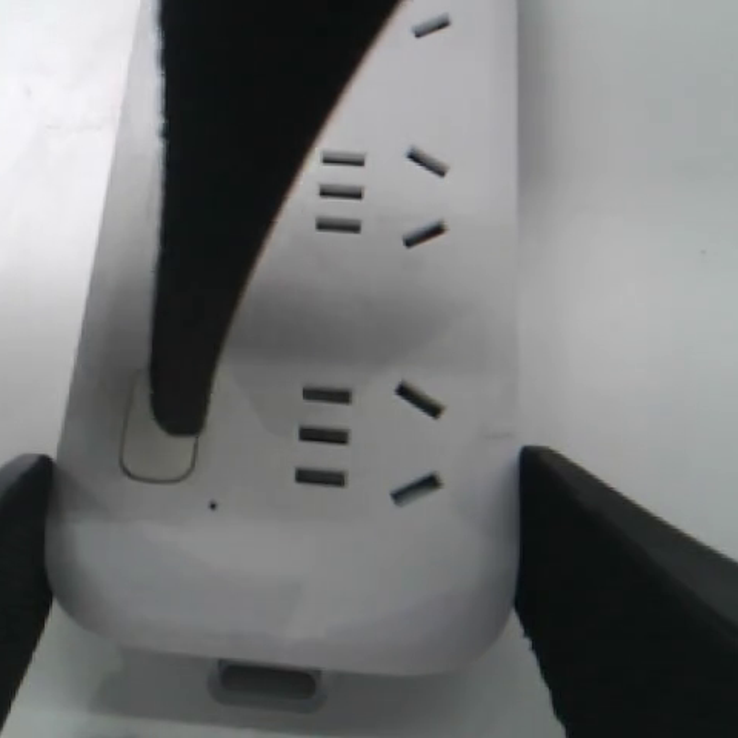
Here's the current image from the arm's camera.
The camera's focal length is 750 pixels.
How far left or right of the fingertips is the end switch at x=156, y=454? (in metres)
Left by 0.018 metres
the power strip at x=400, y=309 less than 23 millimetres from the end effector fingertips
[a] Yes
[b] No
b
